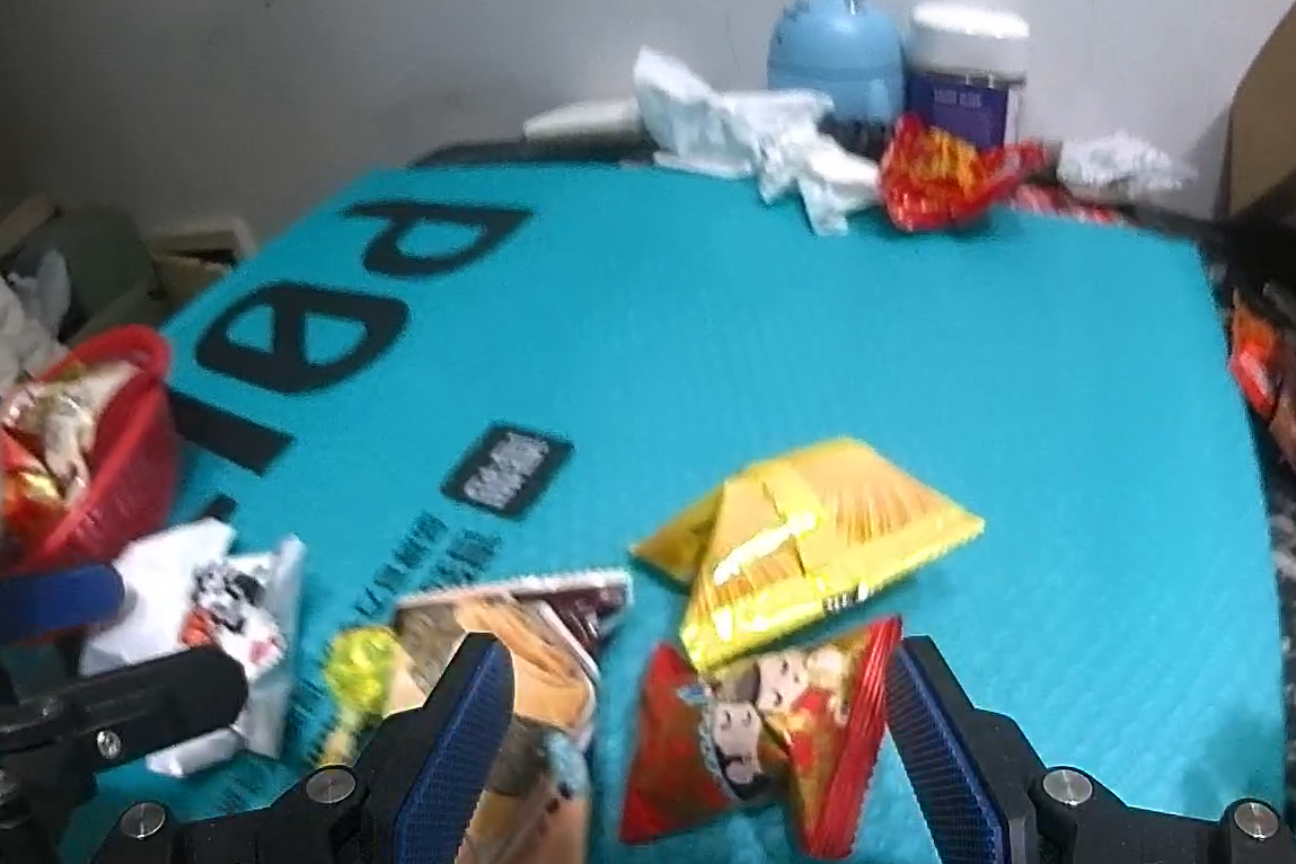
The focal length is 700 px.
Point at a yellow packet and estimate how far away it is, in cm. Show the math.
Pixel: (804, 535)
Opposite edges: (768, 460), (844, 607)
Span in the image = √((844 - 768)² + (607 - 460)²) = 165 px
Real span ≈ 4.0 cm
Distance from the camera = focal length · real span / span in the image = 700 · 4.0 / 165 = 17.0 cm
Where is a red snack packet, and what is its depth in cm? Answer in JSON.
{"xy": [779, 723], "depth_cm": 12.7}
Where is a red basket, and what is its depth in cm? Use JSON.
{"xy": [134, 463], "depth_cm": 19.7}
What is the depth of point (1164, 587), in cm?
16.6
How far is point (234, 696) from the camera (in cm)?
11.8
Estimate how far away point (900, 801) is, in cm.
14.4
